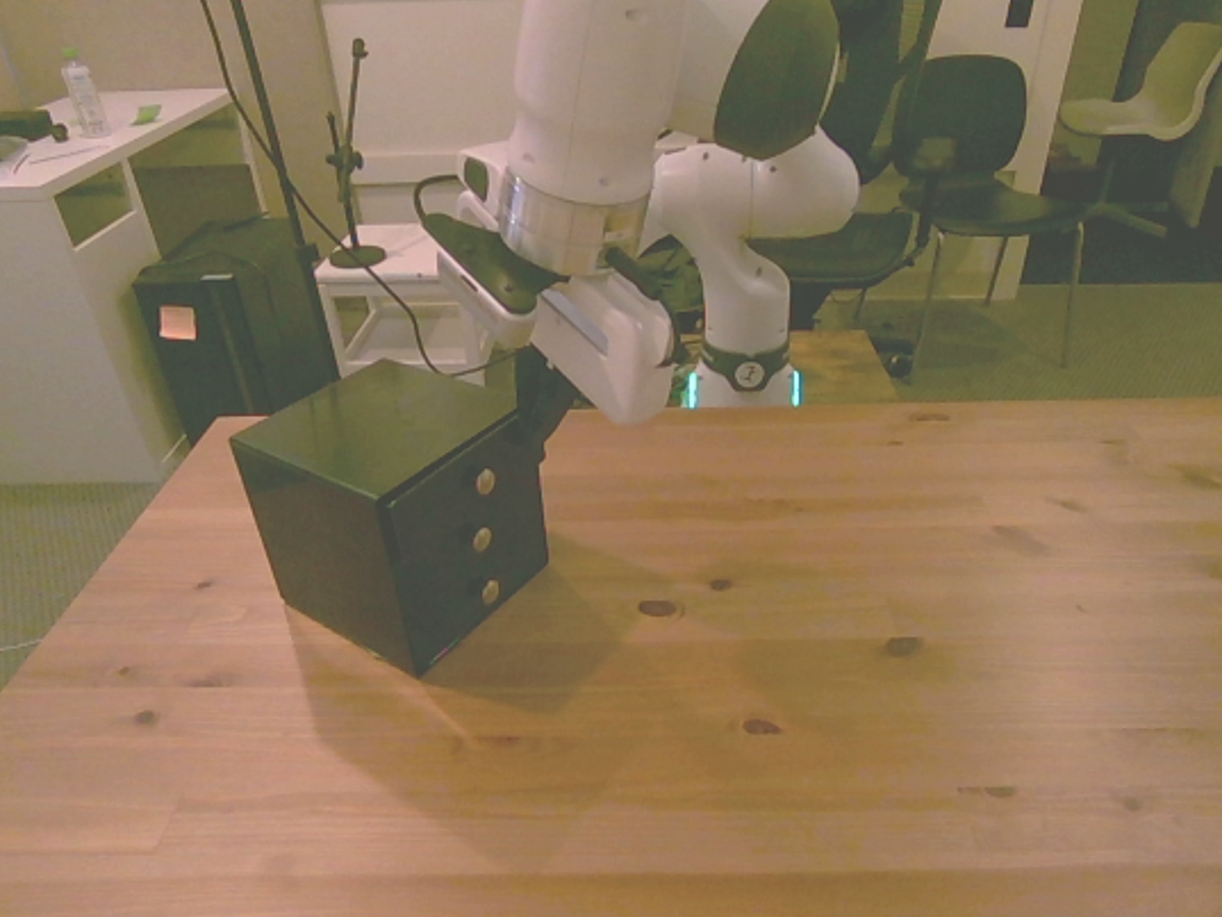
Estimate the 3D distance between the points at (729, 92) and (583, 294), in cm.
14.1
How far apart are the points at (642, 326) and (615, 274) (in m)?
0.036
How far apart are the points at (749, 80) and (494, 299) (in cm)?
21.7
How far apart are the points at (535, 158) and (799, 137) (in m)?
0.162
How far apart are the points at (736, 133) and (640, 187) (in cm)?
7.4
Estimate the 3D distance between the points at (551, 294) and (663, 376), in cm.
9.1
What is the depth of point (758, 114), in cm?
51.0
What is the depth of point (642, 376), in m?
0.522
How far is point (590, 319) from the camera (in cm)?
53.1
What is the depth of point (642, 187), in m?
0.502
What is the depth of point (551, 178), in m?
0.482
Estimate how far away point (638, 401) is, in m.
0.533
